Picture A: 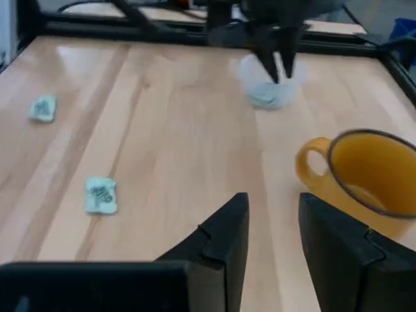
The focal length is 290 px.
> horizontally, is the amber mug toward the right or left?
right
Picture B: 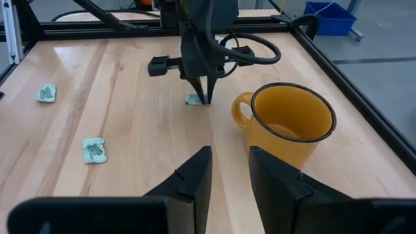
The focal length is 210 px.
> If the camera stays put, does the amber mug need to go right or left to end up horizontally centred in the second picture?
left
